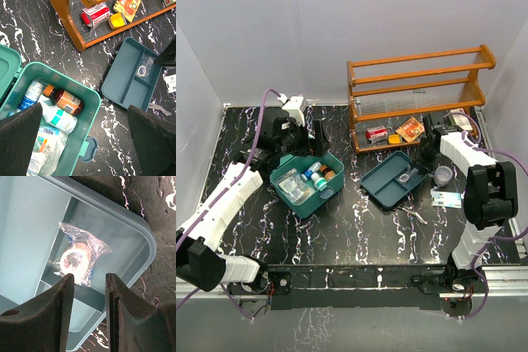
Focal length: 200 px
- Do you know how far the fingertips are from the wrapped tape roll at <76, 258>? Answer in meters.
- 0.038 metres
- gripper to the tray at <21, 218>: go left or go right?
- left
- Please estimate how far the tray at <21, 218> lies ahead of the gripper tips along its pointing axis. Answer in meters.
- 0.069 metres
